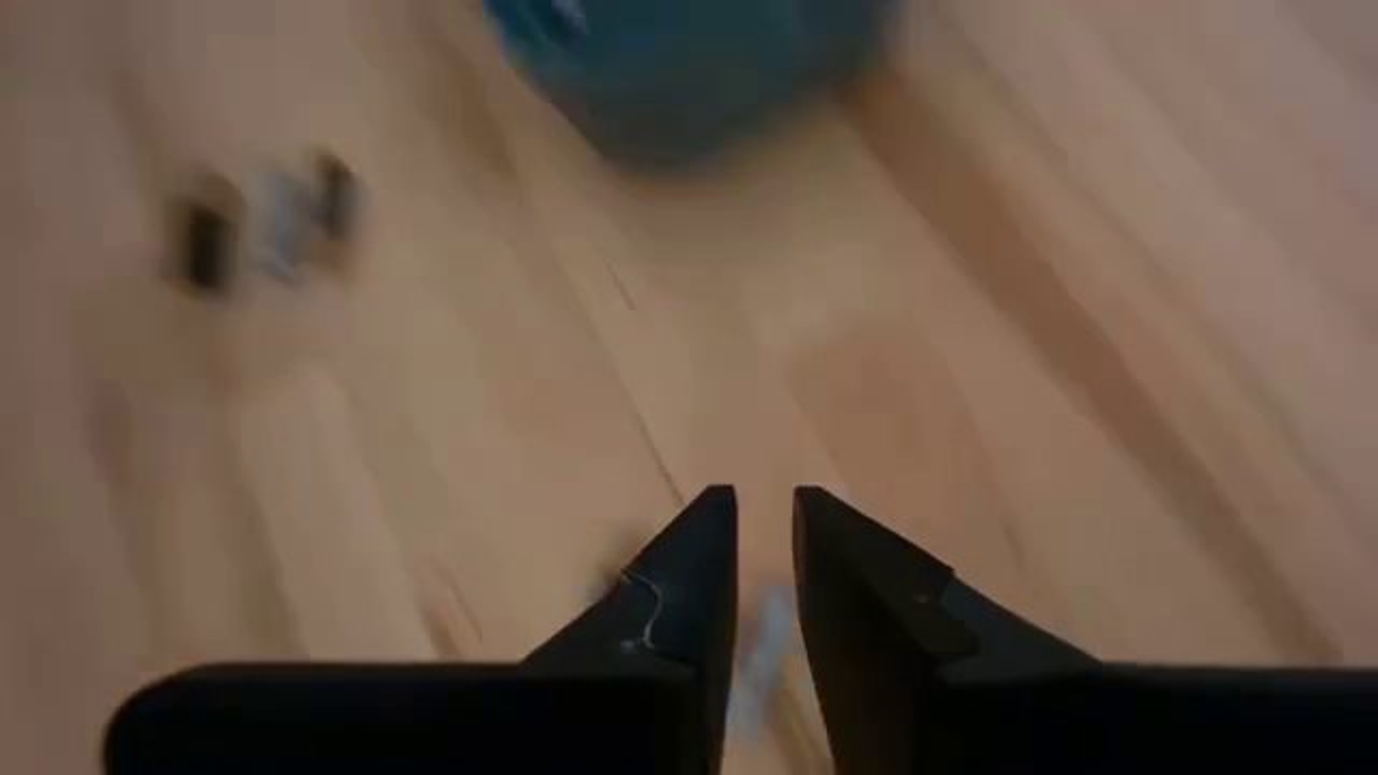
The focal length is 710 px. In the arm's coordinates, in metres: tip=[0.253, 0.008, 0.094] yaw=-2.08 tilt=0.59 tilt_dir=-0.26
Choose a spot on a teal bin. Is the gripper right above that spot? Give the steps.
Teal bin: at (668, 74)
Spot straight below the gripper: (790, 525)
Gap right in the picture ≈ -0.028 m
Gap up in the picture ≈ 0.120 m
Picture right, in the arm's axes = (cos(yaw), sin(yaw)) = (cos(-2.08), sin(-2.08)) = (-0.487, -0.873)
Picture up, in the arm's axes = (-sin(yaw), cos(yaw)) = (0.873, -0.487)
Move = gap right · picture right + gap up · picture up = -0.028 · (-0.487, -0.873) + 0.120 · (0.873, -0.487) = (0.118, -0.034) m
Goal = tip + move = (0.253, 0.008) + (0.118, -0.034) = (0.371, -0.026) m
Distance to move = √(0.118² + (-0.034)²) = 0.123 m
Lined up (within 0.02 m)? 0.123 ≥ 0.02, so no
